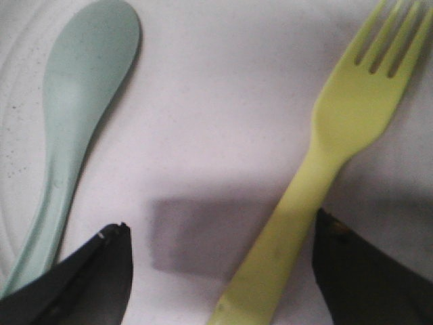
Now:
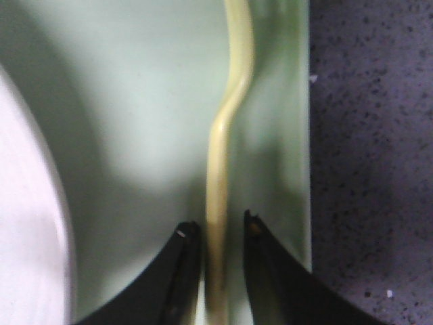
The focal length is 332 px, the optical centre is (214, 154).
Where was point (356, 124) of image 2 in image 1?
out of view
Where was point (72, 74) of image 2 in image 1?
out of view
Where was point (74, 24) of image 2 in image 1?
out of view
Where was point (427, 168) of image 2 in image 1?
out of view
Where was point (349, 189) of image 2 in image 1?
out of view
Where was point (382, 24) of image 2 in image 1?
out of view
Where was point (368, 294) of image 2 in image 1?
out of view
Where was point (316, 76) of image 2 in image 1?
out of view
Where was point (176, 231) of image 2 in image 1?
on the gripper
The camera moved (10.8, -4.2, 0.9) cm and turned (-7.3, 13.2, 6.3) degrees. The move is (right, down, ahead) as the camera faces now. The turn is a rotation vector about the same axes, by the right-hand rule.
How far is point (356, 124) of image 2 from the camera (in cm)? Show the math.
Same point in image 1: out of view, so can't triangulate
Depth by eye: about 12.6 cm
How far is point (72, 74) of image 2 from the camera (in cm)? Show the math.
Same point in image 1: out of view, so can't triangulate
Depth by eye: about 12.2 cm
